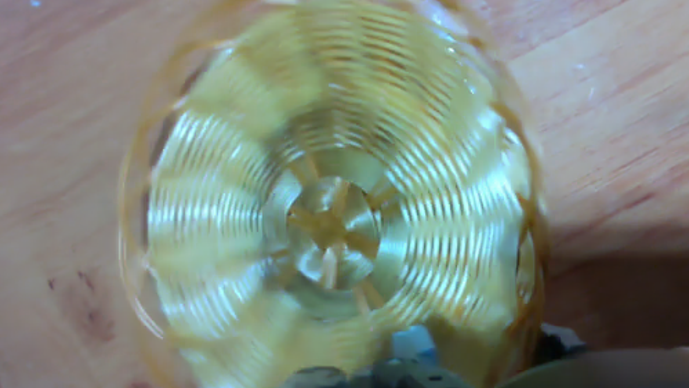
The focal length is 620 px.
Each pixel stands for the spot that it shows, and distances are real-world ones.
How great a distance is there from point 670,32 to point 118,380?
0.33 meters

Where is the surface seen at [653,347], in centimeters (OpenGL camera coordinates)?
(14.2, -7.0, -28.1)

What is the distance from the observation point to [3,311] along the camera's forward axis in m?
0.36

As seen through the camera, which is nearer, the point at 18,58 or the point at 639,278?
the point at 639,278

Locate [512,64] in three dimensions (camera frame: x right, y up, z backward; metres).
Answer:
(0.078, 0.060, -0.288)

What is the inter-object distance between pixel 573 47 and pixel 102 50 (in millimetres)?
237

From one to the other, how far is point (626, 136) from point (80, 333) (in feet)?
0.98

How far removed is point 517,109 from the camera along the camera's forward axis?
288 mm

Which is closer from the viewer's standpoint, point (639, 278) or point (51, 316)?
point (639, 278)

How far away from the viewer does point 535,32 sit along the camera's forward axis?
0.936 ft

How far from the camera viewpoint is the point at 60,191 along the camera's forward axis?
0.35m

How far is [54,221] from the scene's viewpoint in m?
0.35

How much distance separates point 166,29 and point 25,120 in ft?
0.31

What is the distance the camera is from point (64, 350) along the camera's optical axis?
35.1 cm

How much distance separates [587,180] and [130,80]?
0.769ft

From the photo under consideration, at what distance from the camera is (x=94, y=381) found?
0.35 metres

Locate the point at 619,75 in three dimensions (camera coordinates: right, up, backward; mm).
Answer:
(124, 53, -278)

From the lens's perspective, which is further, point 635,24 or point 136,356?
point 136,356

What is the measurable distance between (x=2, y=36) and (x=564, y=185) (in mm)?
304

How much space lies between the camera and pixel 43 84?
13.55 inches

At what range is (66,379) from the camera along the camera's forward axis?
1.154 ft
